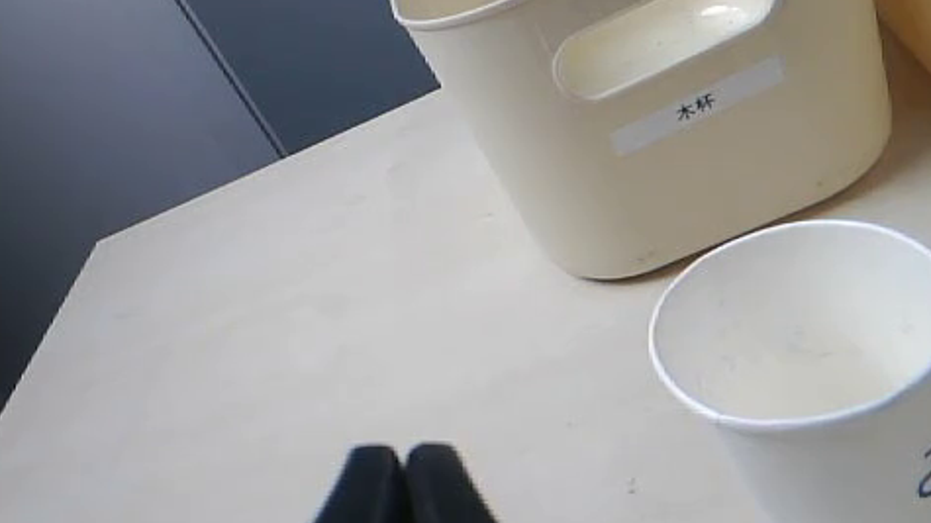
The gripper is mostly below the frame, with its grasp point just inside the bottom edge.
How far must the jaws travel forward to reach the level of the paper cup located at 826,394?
17 cm

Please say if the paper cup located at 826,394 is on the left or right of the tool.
right

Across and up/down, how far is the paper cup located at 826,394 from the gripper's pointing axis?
right 13 cm / down 7 cm

